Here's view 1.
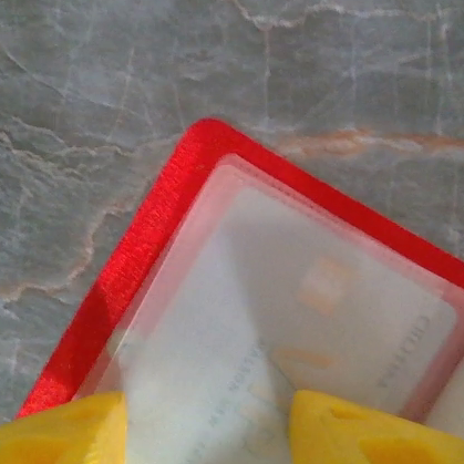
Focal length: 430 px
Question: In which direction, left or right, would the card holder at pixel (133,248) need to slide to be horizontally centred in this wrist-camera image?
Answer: right

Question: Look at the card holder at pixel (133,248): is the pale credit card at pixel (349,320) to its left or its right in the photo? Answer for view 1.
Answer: right

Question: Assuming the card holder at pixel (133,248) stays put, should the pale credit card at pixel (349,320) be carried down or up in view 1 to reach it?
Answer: up

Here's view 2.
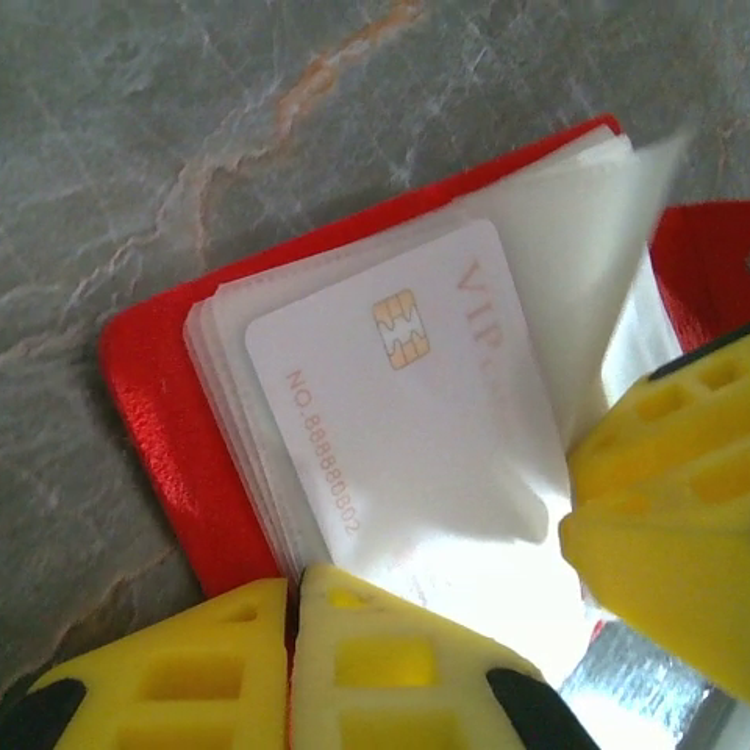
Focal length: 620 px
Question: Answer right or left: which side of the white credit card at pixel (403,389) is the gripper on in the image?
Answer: left

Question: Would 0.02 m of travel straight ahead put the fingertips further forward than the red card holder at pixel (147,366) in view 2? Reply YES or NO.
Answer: YES.

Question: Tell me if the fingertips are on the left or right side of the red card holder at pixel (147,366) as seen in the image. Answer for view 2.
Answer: right

